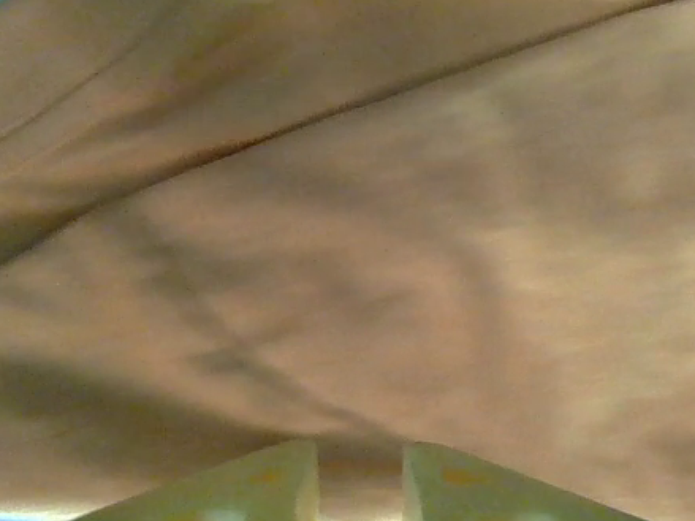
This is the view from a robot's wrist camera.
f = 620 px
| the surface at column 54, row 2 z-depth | 11.7cm. |
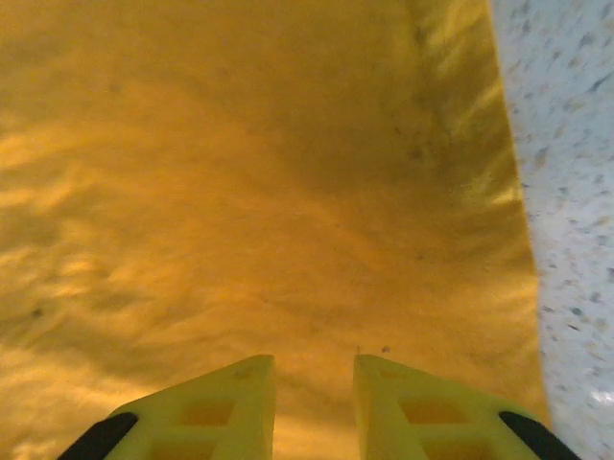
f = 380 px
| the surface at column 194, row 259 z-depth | 16.2cm. |
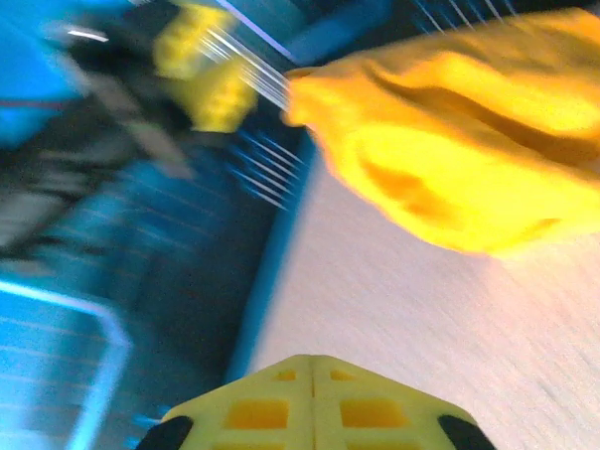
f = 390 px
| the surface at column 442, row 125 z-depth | 30.8cm. |
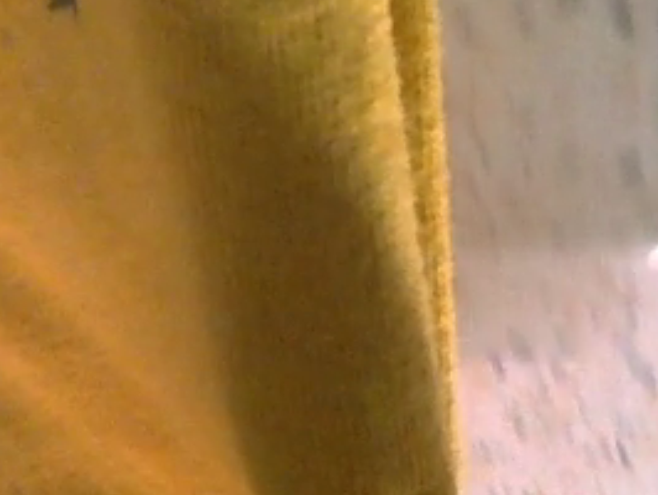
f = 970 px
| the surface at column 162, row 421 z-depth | 12.3cm. |
